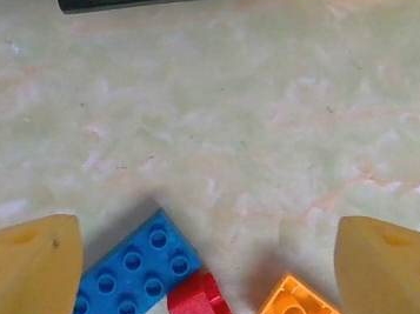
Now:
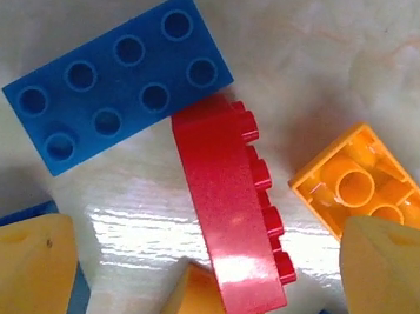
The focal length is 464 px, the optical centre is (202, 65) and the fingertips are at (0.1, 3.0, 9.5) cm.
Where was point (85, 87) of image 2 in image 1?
[110, 291]
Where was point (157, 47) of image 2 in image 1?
[149, 255]
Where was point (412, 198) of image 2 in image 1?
out of view
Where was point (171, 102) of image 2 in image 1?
[164, 289]
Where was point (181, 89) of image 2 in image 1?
[169, 279]
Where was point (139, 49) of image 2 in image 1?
[138, 260]
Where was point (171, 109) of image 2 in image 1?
[165, 293]
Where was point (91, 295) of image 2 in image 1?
out of view
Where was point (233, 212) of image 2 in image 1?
out of view
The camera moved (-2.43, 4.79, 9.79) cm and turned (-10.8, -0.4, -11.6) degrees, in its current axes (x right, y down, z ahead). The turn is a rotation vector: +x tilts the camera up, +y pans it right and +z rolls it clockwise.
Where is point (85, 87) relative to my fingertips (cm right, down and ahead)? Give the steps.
Match in image 1: (110, 291)
Lens distortion: small
With the camera's turn undone = (110, 291) rotated by (10.8, 0.4, 11.6) degrees = (87, 170)
Disparity in y = 170 − 87 = 83 px
Pixels from centre = 170 − 65 = 105 px
Depth = (focal length × move down − pixels from centre × move ahead) ÷ disparity = (464 × 4.79 − 105 × 9.79) ÷ 83 = (2222.56 − 1027.95) ÷ 83 = 1194.61 ÷ 83 = 14.4 cm
Right of the camera = (x − centre x) × depth ÷ focal length = (85 − 202) × 14.4 ÷ 464 = -3.6 cm
Down from the camera = (y − centre y) × depth ÷ focal length = (87 − 65) × 14.4 ÷ 464 = 0.7 cm
Offset = (right, down, depth) − fingertips = (-3.6, 0.7, 14.4) − (0.1, 3.0, 9.5) = (-3.7, -2.3, 4.9) cm
Would closing now pinch that exact spot? no
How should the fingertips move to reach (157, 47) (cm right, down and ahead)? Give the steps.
Match in image 1: (149, 255)
Lens distortion: small
With the camera's turn undone = (149, 255) rotated by (10.8, 0.4, 11.6) degrees = (128, 146)
Disparity in y = 146 − 47 = 99 px
Pixels from centre = 146 − 65 = 81 px
Depth = (focal length × move down − pixels from centre × move ahead) ÷ disparity = (464 × 4.79 − 81 × 9.79) ÷ 99 = (2222.56 − 792.99) ÷ 99 = 1429.57 ÷ 99 = 14.4 cm
Right of the camera = (x − centre x) × depth ÷ focal length = (157 − 202) × 14.4 ÷ 464 = -1.4 cm
Down from the camera = (y − centre y) × depth ÷ focal length = (47 − 65) × 14.4 ÷ 464 = -0.6 cm
Offset = (right, down, depth) − fingertips = (-1.4, -0.6, 14.4) − (0.1, 3.0, 9.5) = (-1.5, -3.6, 4.9) cm
Would closing now pinch that exact spot? no
